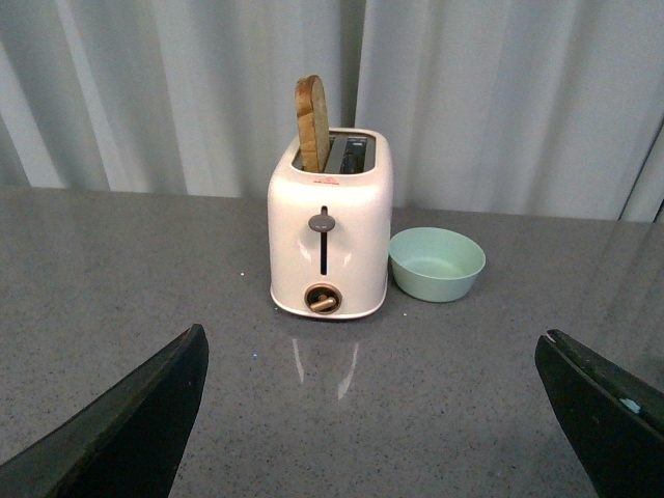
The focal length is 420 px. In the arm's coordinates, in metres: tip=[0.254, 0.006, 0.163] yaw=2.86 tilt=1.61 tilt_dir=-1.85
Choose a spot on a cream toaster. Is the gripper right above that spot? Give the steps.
Cream toaster: pixel (328, 217)
Going straight down, the gripper lands: below the picture
Error right in the picture ~ -0.008 m
Error up in the picture ~ 0.265 m
Picture right, in the arm's axes = (cos(yaw), sin(yaw)) = (cos(2.86), sin(2.86)) = (-0.961, 0.278)
Picture up, in the arm's axes = (-sin(yaw), cos(yaw)) = (-0.278, -0.961)
Move = error right * picture right + error up * picture up = -0.008 * (-0.961, 0.278) + 0.265 * (-0.278, -0.961) = (-0.066, -0.257) m
Goal = tip + move = (0.254, 0.006) + (-0.066, -0.257) = (0.188, -0.251) m
Length of the move = sqrt((-0.066)**2 + (-0.257)**2) = 0.265 m
Lined up (within 0.02 m)? 0.265 >= 0.02, so no
